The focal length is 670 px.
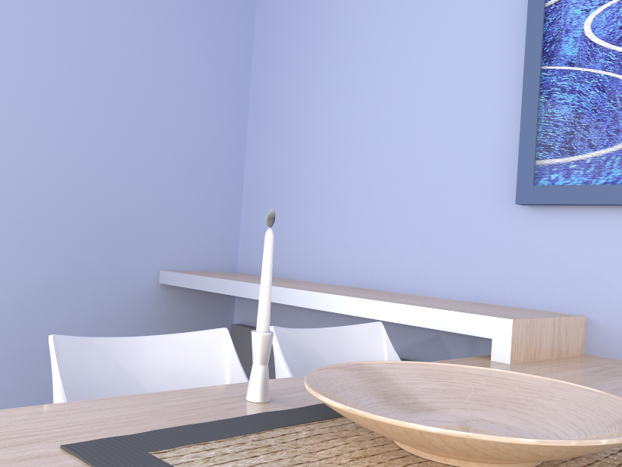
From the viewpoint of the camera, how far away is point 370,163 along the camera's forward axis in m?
2.87

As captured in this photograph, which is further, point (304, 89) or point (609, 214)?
point (304, 89)

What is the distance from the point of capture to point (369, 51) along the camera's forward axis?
115 inches

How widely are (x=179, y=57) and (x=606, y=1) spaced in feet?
6.21

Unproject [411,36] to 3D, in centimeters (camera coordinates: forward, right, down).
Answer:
(275, 41, -81)

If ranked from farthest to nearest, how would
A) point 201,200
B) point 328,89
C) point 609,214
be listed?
point 201,200
point 328,89
point 609,214

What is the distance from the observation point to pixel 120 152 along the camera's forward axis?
3.00m

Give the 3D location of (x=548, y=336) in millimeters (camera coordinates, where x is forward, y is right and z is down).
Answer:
(2000, 702, 303)

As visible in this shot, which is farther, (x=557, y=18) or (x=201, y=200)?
(x=201, y=200)

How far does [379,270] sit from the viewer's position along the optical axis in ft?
9.17

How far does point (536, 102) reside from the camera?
89.1 inches

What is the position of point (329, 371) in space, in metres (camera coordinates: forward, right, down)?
(1.12, 0.03, 0.23)

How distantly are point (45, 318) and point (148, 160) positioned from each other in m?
0.84

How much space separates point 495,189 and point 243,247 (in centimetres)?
146

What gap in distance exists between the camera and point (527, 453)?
0.79 m

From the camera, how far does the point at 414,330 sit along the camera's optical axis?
8.70 feet

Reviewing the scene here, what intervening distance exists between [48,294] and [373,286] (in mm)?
1361

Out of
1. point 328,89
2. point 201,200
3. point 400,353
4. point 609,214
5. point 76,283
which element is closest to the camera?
point 609,214

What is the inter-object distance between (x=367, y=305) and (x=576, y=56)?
1.05 metres

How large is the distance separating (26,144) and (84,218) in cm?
39

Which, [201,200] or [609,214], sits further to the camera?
[201,200]

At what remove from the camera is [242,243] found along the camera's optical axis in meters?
3.46

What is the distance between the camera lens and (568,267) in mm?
2223
